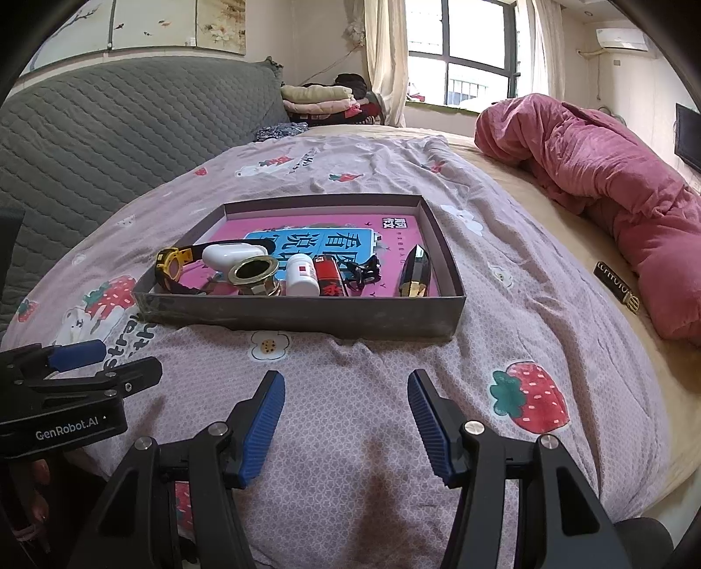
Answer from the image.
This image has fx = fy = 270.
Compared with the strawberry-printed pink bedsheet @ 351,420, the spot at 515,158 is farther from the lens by 54.8 cm.
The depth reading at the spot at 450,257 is 22.0 cm.
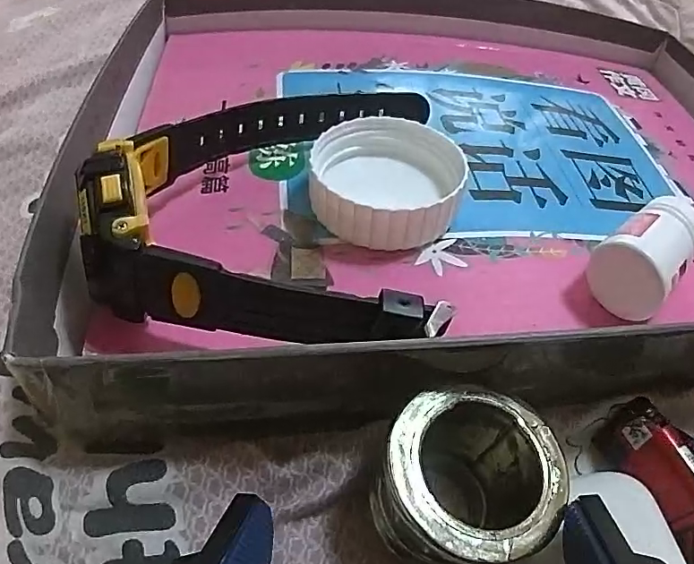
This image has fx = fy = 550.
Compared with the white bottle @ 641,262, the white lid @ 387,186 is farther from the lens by 3.2 cm.
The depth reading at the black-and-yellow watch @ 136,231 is 12.2 cm.
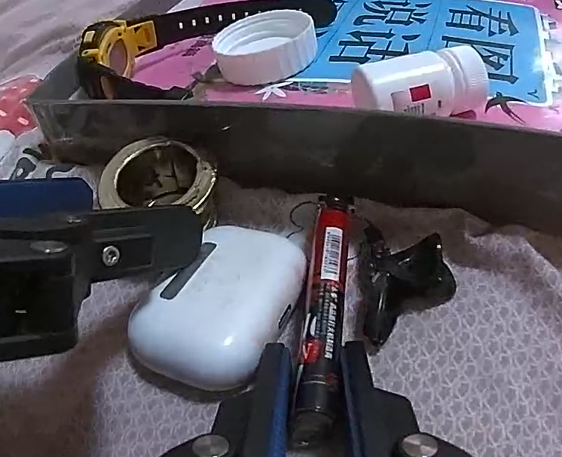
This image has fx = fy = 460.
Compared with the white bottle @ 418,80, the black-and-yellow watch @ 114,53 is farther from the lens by 7.1 cm.
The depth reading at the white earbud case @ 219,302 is 12.9 cm.
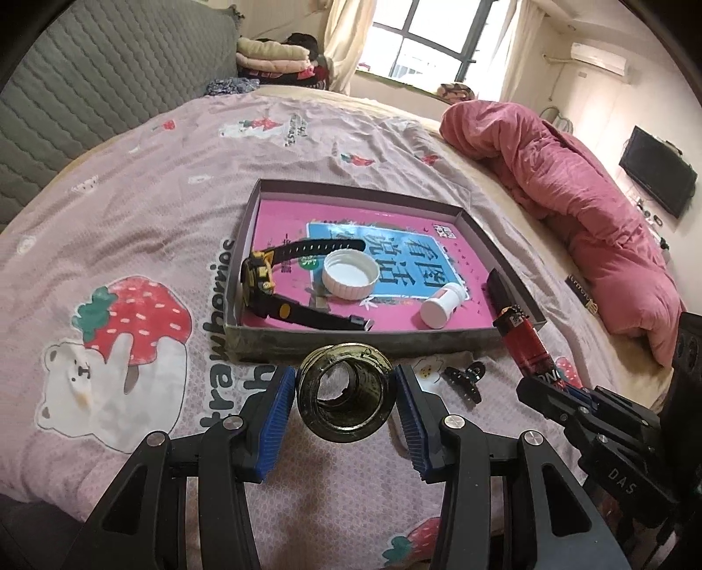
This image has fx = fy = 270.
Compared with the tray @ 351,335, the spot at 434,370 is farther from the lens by 3.9 cm.
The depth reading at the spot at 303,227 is 29.6 cm.
